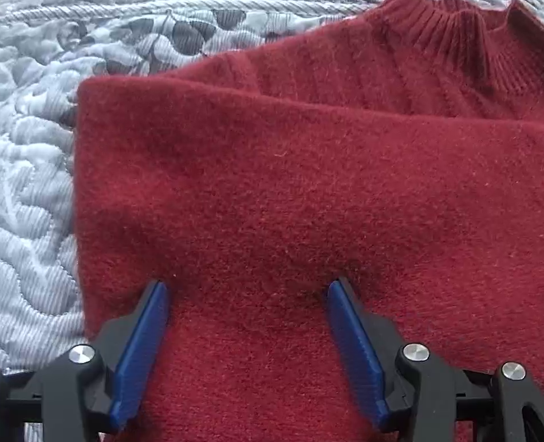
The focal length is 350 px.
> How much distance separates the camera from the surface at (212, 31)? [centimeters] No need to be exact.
19 cm
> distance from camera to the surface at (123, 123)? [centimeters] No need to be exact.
14 cm
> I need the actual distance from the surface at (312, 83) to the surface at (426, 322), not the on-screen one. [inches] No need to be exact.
5 in
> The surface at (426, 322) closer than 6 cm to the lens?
no
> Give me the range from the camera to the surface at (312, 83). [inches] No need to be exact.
7 in
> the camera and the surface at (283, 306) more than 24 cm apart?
no
